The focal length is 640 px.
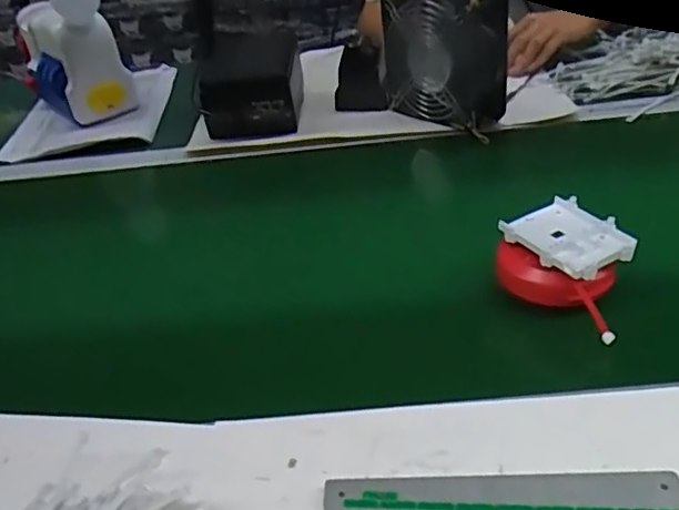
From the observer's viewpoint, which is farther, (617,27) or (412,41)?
(617,27)

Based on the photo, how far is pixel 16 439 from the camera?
424 millimetres

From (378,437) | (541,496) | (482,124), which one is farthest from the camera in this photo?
(482,124)

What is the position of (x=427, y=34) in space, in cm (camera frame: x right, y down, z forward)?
(10.3, -25.8, 75.4)

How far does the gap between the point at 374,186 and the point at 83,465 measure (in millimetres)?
621

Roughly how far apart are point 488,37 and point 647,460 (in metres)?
0.492

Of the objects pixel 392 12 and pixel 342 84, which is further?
pixel 342 84

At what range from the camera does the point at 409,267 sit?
3.176 ft

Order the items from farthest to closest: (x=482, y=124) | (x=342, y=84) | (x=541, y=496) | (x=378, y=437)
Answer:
(x=342, y=84)
(x=482, y=124)
(x=378, y=437)
(x=541, y=496)

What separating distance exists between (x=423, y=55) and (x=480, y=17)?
0.295ft

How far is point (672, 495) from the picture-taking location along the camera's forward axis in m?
0.353

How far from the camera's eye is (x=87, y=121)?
914 millimetres

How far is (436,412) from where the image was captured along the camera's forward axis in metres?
0.415

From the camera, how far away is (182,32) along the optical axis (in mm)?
2306

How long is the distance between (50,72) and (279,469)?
2.451 feet

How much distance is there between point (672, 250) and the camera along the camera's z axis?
0.978 metres

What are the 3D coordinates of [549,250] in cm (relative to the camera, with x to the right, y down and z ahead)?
(15.5, -0.4, 47.6)

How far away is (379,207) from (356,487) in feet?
2.000

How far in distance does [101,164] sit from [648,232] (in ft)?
2.537

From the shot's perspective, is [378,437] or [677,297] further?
[677,297]

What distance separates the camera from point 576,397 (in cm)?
41.1

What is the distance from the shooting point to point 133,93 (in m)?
0.966

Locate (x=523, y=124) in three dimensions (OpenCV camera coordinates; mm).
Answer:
(224, -159, 785)
